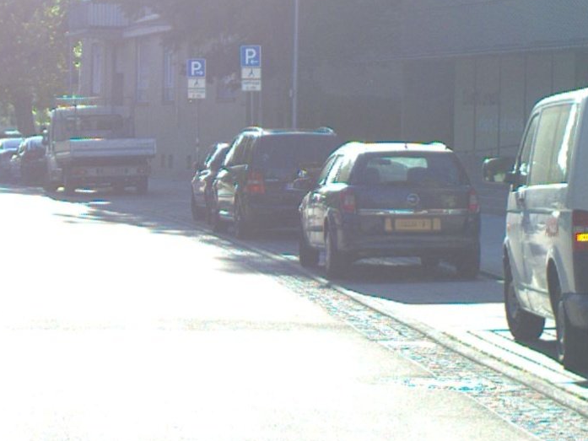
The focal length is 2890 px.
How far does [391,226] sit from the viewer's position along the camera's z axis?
1246 inches

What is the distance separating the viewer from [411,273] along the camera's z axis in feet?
104

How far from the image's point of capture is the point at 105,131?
69653mm

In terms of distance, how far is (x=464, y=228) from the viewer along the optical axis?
31.6 m

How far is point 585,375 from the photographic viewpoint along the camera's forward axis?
19.2m

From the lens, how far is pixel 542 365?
2026 cm

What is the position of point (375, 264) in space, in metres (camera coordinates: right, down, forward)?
(0.94, 0.50, 33.63)

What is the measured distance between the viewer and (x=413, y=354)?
21036 mm

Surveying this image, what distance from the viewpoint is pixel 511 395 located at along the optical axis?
17996 mm

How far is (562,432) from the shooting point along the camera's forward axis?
50.6ft
